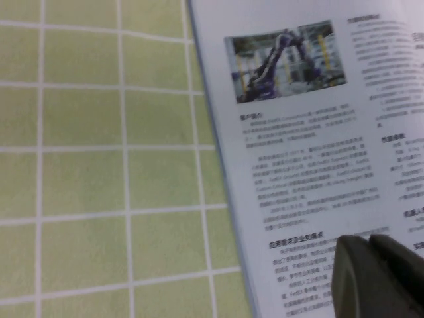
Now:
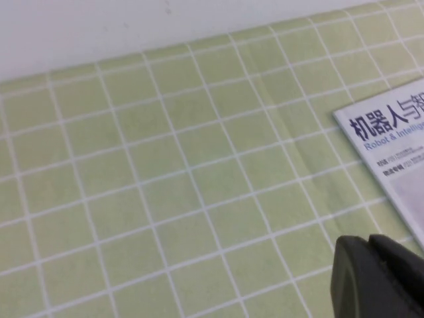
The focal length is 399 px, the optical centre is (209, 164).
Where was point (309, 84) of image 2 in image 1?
out of view
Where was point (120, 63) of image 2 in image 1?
out of view
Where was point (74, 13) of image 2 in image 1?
out of view
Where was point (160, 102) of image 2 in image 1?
out of view
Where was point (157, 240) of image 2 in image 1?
[117, 14]
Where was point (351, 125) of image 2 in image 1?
out of view
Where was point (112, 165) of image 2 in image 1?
out of view
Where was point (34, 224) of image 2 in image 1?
out of view
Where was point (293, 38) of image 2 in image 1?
out of view
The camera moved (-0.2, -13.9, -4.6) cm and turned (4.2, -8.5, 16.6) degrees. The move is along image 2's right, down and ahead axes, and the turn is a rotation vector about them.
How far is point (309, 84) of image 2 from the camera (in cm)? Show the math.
Same point in image 1: out of view, so can't triangulate
Depth by eye ≈ 44.8 cm
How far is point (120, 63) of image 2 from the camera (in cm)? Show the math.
Same point in image 1: out of view, so can't triangulate
Depth by eye ≈ 44.3 cm
